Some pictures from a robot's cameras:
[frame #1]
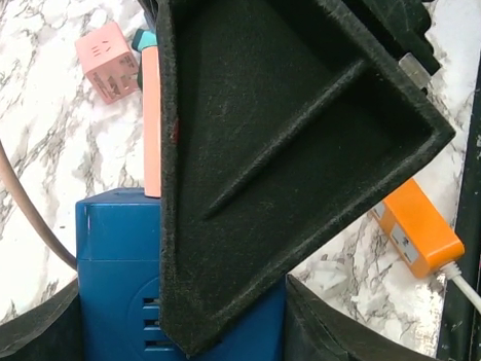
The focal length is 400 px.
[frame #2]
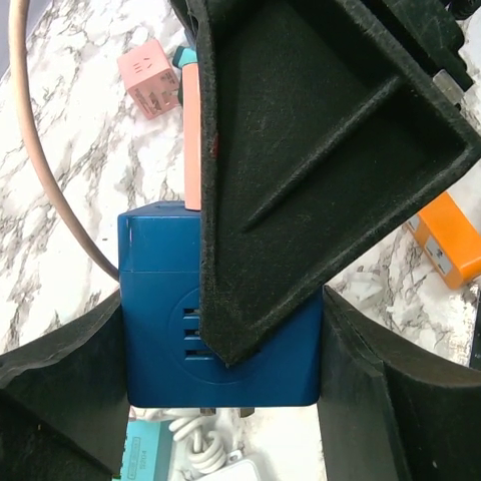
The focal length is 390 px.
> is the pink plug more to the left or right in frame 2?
Left.
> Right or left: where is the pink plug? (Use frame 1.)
Left.
